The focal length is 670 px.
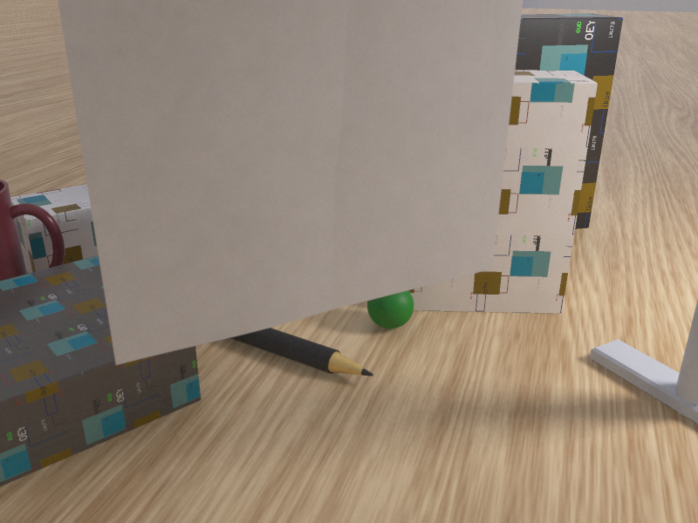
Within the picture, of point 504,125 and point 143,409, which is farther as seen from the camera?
point 143,409

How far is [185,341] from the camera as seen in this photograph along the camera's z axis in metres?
0.271

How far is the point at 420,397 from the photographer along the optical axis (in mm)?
481

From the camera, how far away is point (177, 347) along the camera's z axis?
10.66 inches

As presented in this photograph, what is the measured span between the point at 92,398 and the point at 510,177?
1.166 ft

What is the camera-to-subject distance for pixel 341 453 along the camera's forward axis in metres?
0.425

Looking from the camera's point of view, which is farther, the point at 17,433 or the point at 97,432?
the point at 97,432

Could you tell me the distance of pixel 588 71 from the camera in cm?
70.8

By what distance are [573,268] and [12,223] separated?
0.531 m

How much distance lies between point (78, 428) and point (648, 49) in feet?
8.364

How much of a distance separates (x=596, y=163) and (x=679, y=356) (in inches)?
11.46

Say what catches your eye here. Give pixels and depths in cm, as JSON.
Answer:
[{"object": "marker", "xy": [302, 351], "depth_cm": 50.9}, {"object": "ball", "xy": [392, 309], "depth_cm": 54.7}]

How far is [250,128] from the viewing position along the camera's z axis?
0.819 ft

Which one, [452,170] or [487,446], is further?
[487,446]

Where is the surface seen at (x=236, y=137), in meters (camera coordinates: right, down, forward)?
(-0.042, -0.046, 0.248)

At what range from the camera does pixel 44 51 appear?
227.9cm

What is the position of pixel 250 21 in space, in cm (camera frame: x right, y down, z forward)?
(-3.5, -8.5, 23.5)

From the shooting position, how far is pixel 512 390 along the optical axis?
488 millimetres
